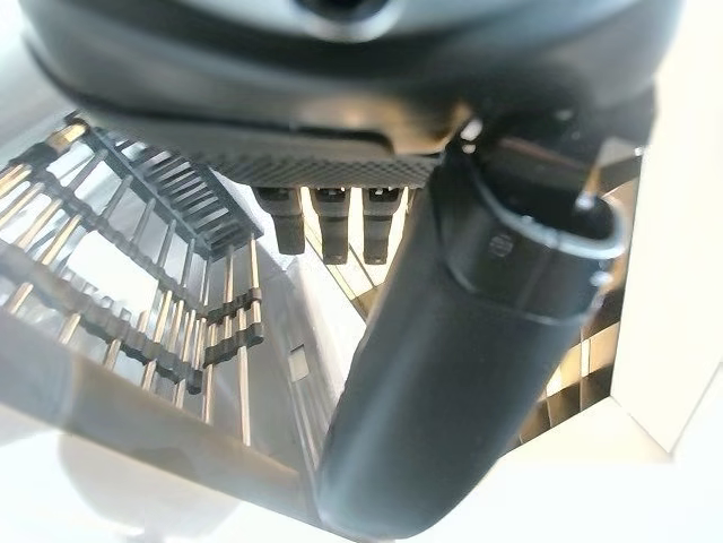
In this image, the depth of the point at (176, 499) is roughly 11.2 centimetres.
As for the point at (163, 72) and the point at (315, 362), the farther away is the point at (315, 362).
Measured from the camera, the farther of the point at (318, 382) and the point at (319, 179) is the point at (318, 382).
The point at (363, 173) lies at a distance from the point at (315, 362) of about 35.4 centimetres.
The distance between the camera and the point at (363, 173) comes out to 7.7 centimetres.
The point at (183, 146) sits 6.1 centimetres from the camera.
